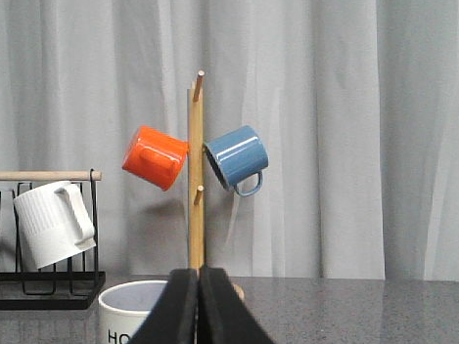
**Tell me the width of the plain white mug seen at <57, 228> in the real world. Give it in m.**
Roughly 0.087 m.

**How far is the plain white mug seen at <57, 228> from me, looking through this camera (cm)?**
Roughly 63.0 cm.

